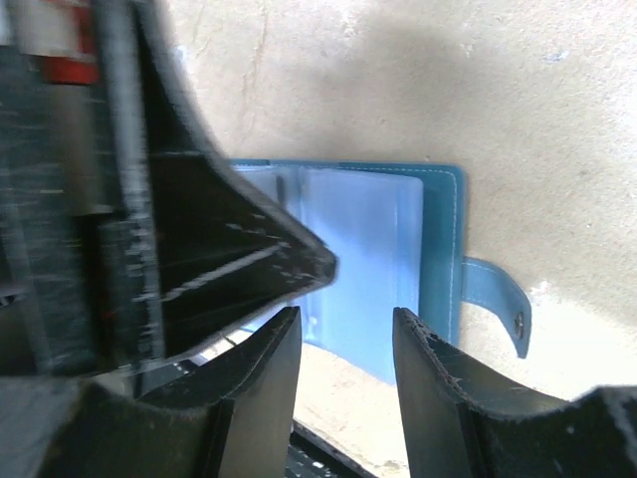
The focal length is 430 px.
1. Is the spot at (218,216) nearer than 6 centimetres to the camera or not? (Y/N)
N.
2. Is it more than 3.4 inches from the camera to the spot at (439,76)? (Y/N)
Y.
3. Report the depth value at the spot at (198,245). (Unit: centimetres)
Roughly 13.5 centimetres from the viewpoint.
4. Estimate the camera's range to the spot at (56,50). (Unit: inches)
3.2 inches, roughly.
